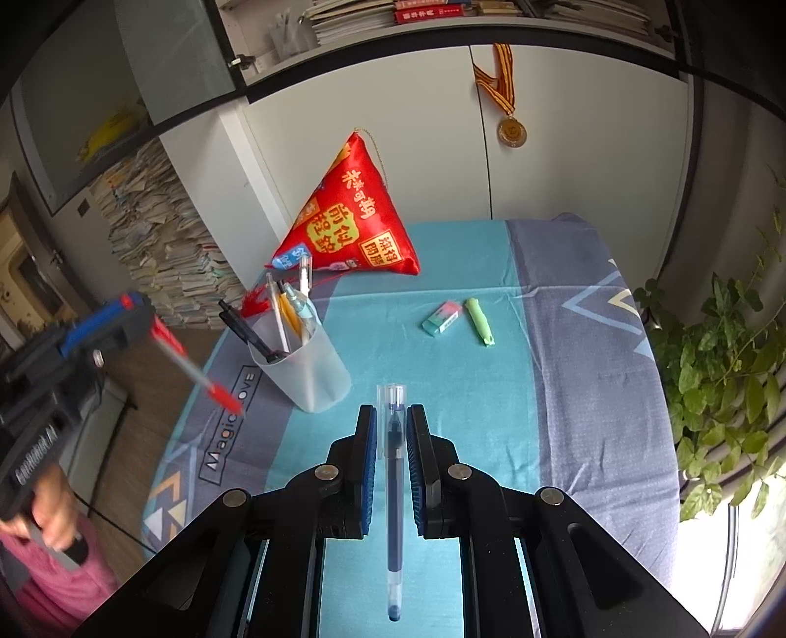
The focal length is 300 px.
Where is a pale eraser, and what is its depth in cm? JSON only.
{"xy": [440, 318], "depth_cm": 33.3}
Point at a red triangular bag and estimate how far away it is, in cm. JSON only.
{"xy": [351, 221], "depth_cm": 35.7}
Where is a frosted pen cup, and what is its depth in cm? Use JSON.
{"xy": [307, 363], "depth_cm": 24.8}
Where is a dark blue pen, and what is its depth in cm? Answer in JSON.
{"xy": [394, 485], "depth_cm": 10.9}
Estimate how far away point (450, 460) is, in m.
0.085
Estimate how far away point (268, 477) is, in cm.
26.1
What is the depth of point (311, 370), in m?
0.256
